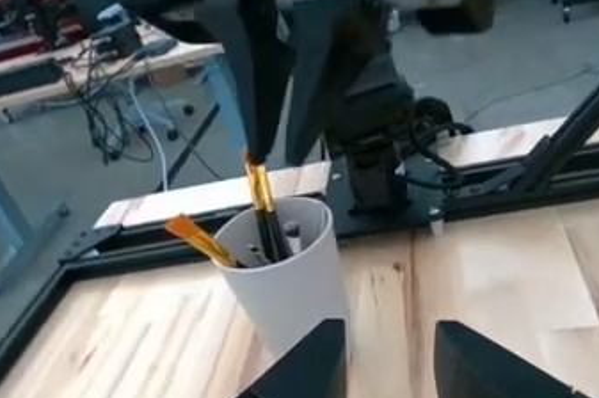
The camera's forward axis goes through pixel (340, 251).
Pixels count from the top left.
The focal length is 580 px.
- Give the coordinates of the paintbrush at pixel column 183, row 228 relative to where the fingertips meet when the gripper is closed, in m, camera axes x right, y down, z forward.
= -0.103, -0.032, 0.234
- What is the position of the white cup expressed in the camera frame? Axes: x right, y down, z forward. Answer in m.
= -0.032, 0.027, 0.374
